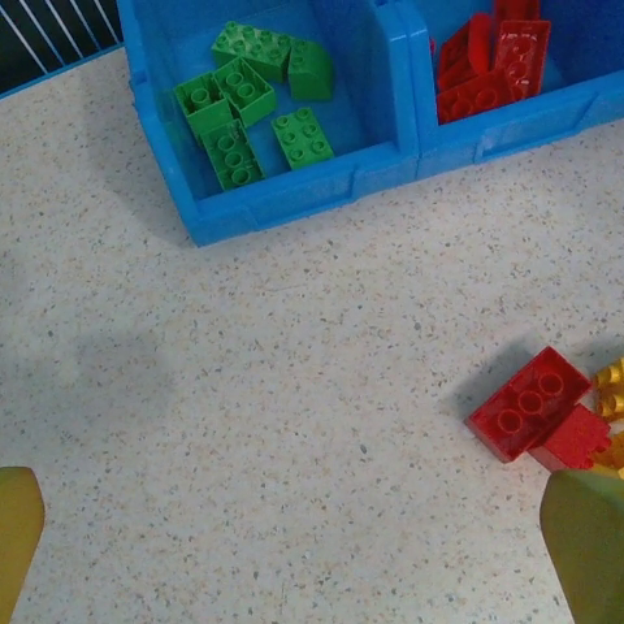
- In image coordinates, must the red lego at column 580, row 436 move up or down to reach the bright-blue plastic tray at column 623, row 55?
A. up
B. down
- A.
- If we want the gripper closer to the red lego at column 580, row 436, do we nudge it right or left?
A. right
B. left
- A.
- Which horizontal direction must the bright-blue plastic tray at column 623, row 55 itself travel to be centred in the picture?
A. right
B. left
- B.
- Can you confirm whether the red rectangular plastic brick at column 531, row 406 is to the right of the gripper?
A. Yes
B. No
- A.
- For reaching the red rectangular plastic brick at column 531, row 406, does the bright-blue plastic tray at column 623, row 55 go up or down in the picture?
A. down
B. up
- A.
